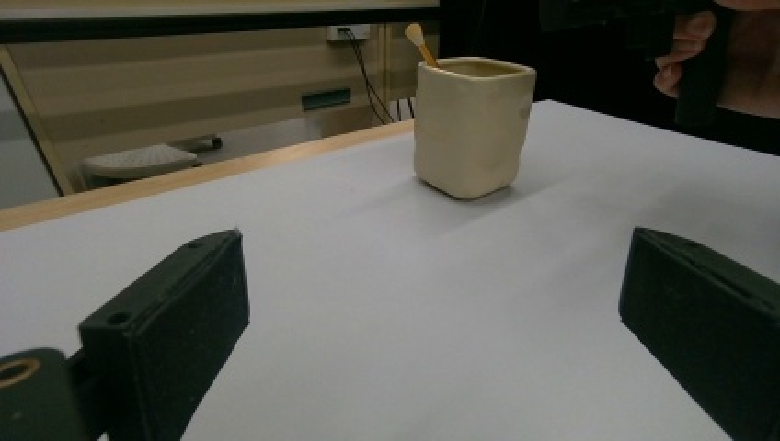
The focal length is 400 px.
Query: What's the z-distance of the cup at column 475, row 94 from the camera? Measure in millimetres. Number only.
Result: 303
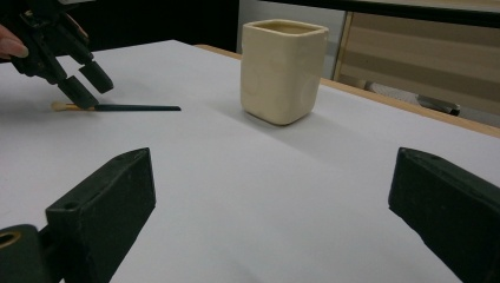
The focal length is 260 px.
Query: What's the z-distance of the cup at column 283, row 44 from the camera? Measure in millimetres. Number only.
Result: 256
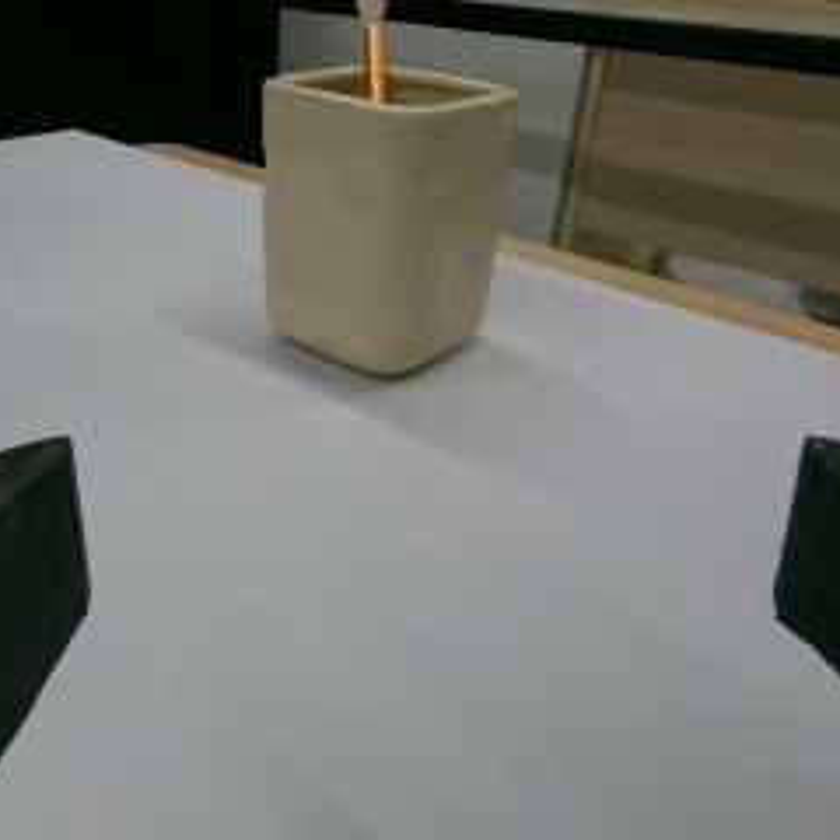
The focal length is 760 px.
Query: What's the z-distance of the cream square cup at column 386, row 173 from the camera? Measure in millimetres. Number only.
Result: 263
